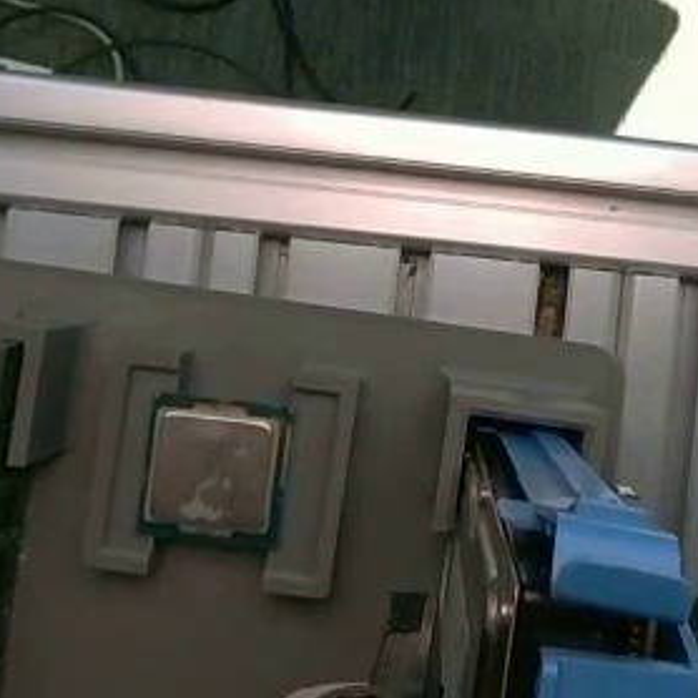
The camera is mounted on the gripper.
Input: Any idea how wide the processor chip at pixel (214, 468) is (inches)? Return JSON.
Output: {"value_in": 1.3}
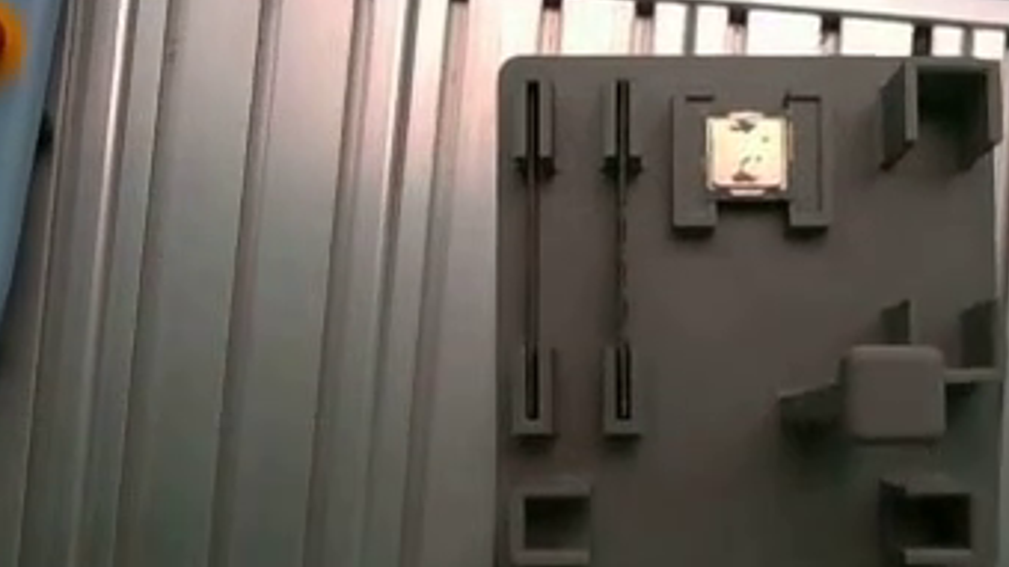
Input: Any idea how wide the small chip at pixel (746, 143) is (inches)? Return JSON.
Output: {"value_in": 1.3}
